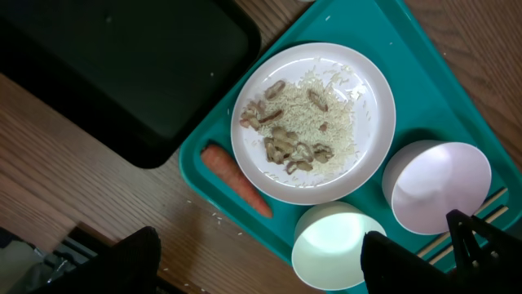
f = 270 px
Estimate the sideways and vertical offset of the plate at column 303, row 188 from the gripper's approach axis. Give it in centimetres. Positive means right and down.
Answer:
+5.3, +12.1
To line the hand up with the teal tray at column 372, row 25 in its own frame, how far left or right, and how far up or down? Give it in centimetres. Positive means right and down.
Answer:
+11.9, -6.5
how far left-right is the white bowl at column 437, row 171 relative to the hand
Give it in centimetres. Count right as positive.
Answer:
+22.9
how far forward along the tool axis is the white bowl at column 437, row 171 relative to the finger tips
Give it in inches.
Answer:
8.8
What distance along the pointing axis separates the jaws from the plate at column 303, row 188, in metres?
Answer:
0.207
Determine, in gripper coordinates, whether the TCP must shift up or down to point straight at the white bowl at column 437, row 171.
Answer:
down
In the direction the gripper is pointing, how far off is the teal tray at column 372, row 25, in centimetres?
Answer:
24.2
